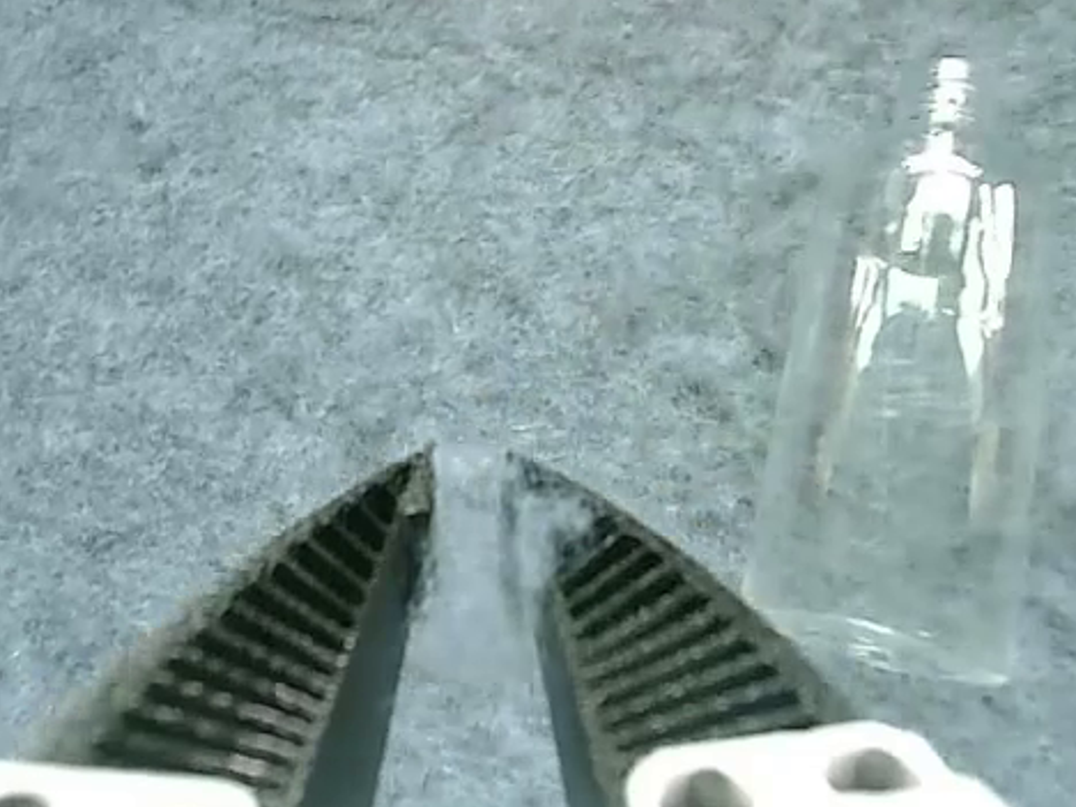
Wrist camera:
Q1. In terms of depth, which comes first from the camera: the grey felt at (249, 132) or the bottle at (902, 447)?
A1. bottle

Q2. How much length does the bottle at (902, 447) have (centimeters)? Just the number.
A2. 12.9

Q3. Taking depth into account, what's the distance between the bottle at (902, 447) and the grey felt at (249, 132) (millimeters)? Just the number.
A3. 162

